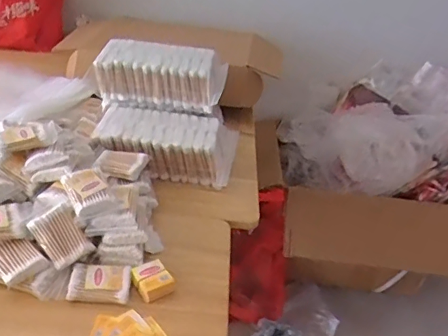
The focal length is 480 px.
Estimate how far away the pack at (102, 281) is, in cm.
60.1
